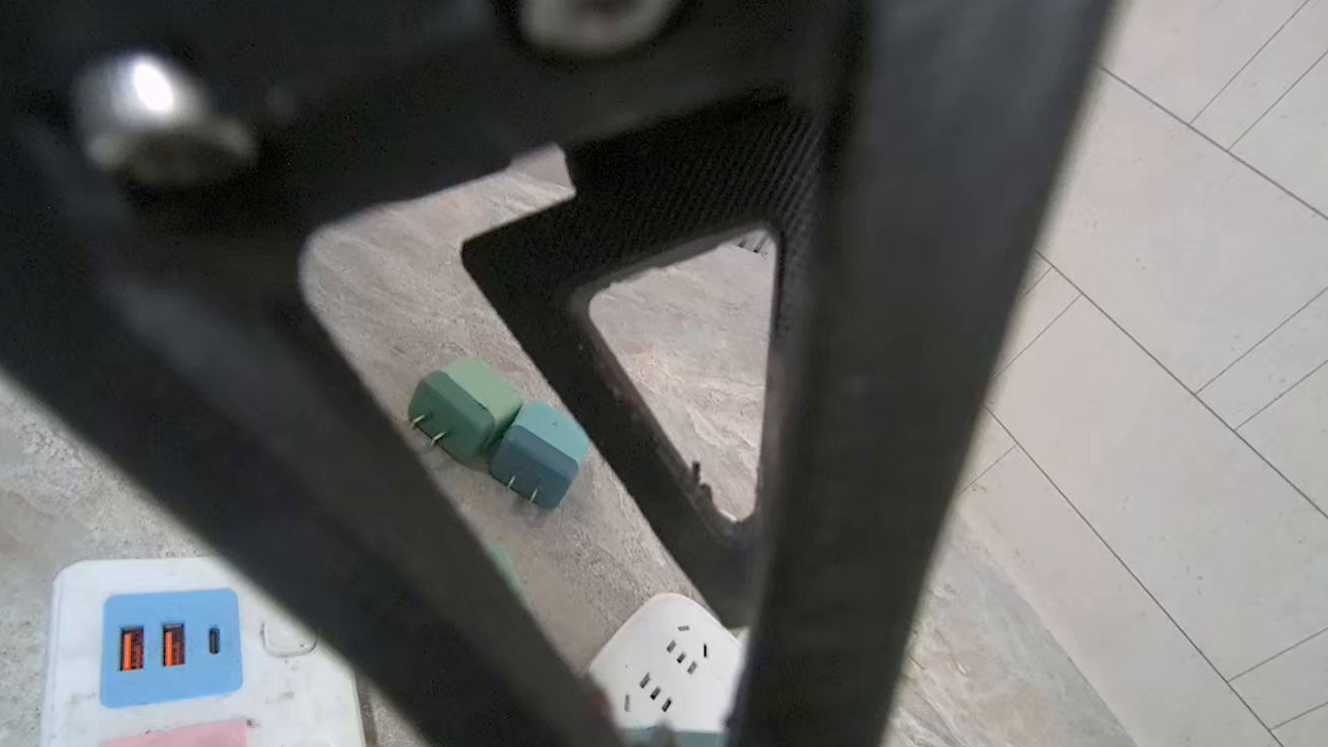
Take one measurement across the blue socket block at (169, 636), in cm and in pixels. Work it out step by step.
Real size ≈ 3.2 cm
Opposite edges: (167, 592), (172, 700)
Size in pixels = √((172 − 167)² + (700 − 592)²) = 108 px
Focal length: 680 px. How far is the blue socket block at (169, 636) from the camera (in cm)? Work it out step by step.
Distance = focal length × real size ÷ size in pixels = 680 × 3.2 ÷ 108 = 20.1 cm
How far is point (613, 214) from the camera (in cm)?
10.7
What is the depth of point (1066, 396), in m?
0.62
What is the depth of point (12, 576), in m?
0.22
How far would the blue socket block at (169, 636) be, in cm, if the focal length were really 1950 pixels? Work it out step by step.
Distance = focal length × real size ÷ size in pixels = 1950 × 3.2 ÷ 108 = 57.8 cm
